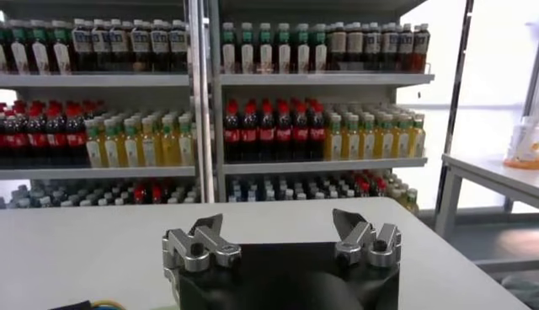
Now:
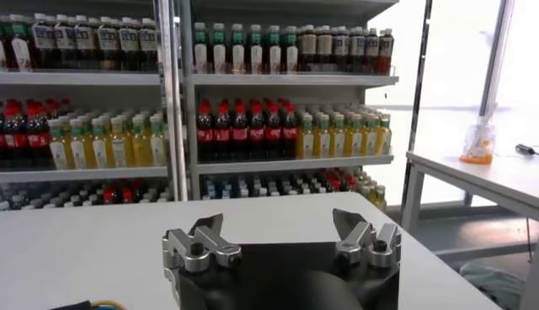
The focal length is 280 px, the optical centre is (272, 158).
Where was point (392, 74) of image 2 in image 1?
[428, 72]
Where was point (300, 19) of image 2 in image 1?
[329, 17]
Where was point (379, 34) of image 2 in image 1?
[414, 30]
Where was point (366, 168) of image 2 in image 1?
[397, 170]
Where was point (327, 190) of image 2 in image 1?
[355, 193]
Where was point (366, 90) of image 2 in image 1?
[398, 89]
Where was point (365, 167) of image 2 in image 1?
[395, 169]
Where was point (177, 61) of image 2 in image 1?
[205, 62]
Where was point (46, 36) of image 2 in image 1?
[84, 40]
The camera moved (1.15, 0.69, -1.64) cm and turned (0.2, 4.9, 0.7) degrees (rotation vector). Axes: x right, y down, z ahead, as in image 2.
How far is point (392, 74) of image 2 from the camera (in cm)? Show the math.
Same point in image 1: (428, 72)
Lens distortion: small
With the camera's turn undone = (428, 72) rotated by (-0.2, -4.9, -0.7) degrees = (397, 75)
Disparity in x = 397 − 392 = 5 px, too small to triangulate
Depth by eye ≈ 126.5 cm
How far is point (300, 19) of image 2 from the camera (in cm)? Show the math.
Same point in image 1: (329, 17)
Lens distortion: small
With the camera's turn undone = (329, 17) rotated by (-0.2, -4.9, -0.7) degrees = (303, 20)
Disparity in x = 303 − 300 = 3 px, too small to triangulate
Depth by eye ≈ 138.5 cm
